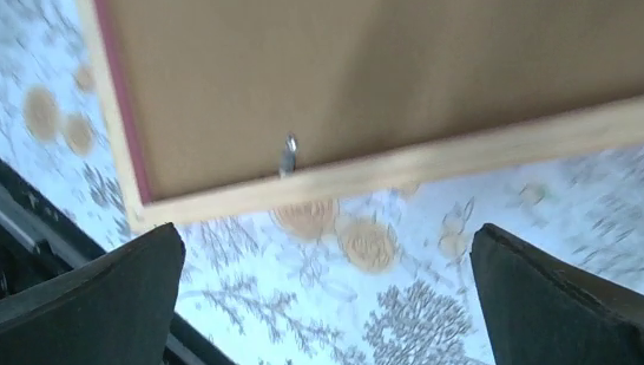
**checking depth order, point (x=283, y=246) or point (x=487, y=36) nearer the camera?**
point (x=487, y=36)

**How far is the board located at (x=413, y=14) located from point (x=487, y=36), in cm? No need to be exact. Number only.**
3

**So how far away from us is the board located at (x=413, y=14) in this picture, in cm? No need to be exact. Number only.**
23

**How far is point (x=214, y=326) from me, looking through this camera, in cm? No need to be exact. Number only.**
31

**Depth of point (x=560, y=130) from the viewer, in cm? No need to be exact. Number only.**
20

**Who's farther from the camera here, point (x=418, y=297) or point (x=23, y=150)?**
point (x=23, y=150)

